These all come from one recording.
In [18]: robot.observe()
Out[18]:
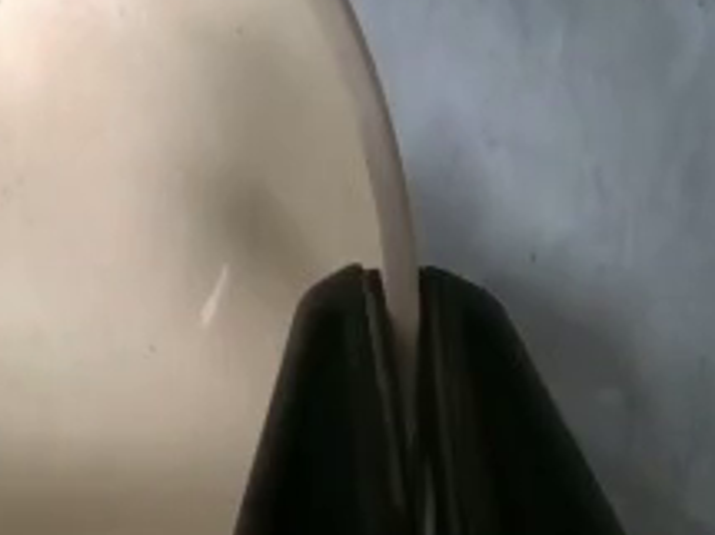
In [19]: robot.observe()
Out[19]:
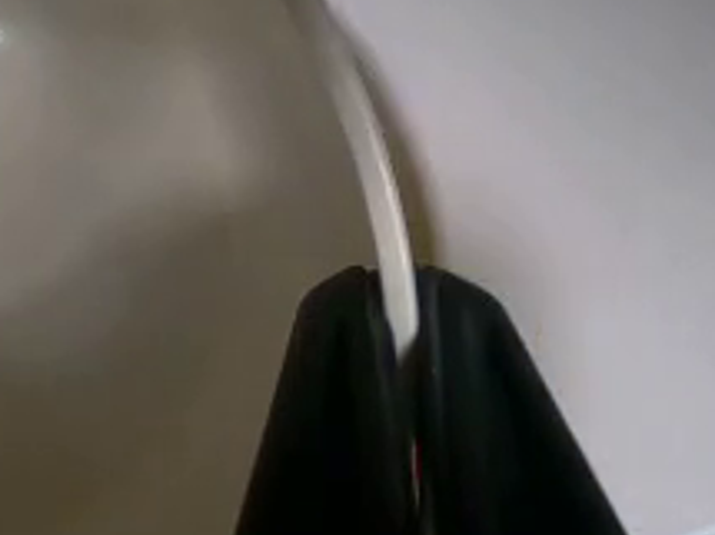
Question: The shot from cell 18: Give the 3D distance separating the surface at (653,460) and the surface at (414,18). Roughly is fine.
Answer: About 31 centimeters, straight-line.

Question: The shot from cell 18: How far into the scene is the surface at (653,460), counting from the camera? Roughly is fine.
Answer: Somewhere near 64 centimeters.

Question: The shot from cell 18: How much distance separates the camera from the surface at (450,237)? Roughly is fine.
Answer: 68 centimeters from the camera.

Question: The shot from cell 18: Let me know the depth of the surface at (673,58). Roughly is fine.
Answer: About 64 centimeters.

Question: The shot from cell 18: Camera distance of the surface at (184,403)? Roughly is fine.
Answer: It's 20 centimeters away.

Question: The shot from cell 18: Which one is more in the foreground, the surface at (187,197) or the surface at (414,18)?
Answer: That would be the surface at (187,197).

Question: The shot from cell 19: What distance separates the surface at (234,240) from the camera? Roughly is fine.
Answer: It's about 19 centimeters away.

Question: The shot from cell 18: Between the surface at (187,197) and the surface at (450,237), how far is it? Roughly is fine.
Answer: approx 49 centimeters

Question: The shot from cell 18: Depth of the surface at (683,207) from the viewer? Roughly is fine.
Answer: Estimated at 64 centimeters.

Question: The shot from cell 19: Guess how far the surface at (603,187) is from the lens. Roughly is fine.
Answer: I'd estimate 19 centimeters.

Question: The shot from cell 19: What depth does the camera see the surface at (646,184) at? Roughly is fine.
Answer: Its depth is about 19 centimeters.

